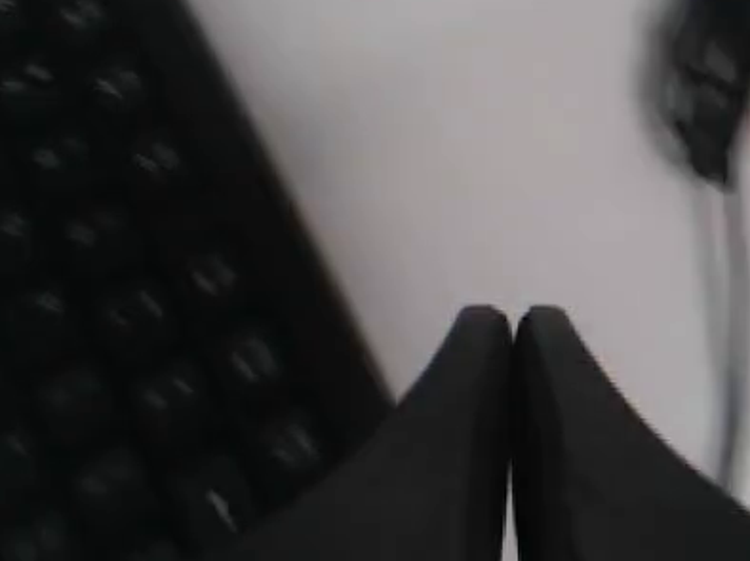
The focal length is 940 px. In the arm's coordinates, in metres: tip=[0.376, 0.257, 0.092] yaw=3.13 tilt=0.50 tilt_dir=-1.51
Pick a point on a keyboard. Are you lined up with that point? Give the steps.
Keyboard: pixel (132, 369)
Going straight down, the gripper lands at: (514, 370)
Offset right in the image ≈ -0.081 m
Offset up in the image ≈ 0.000 m
Image right, in the arm's axes = (cos(yaw), sin(yaw)) = (cos(3.13), sin(3.13)) = (-1.000, 0.012)
Image up, in the arm's axes = (-sin(yaw), cos(yaw)) = (-0.012, -1.000)
Move = offset right * image right + offset up * image up = -0.081 * (-1.000, 0.012) + 0.000 * (-0.012, -1.000) = (0.081, -0.001) m
New position = tip + move = (0.376, 0.257) + (0.081, -0.001) = (0.457, 0.256) m
Length of the move = sqrt(0.081^2 + (-0.001)^2) = 0.081 m
Lined up (within 0.02 m)? 0.081 >= 0.02, so no
